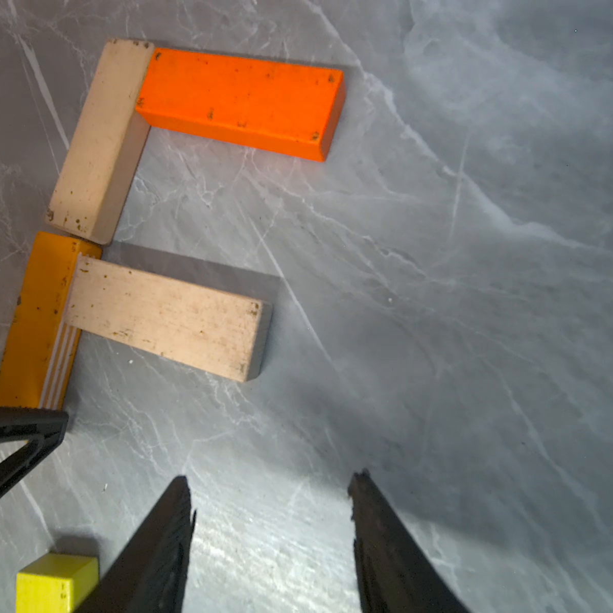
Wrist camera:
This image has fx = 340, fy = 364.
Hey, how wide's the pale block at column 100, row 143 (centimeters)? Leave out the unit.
3.2
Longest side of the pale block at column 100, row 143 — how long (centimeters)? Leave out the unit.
8.8
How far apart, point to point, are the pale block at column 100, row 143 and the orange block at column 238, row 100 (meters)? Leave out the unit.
0.068
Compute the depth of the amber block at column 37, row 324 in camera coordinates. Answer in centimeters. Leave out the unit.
15.6
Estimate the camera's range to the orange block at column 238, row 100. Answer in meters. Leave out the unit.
0.140
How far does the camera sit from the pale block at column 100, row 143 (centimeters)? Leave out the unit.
15.8
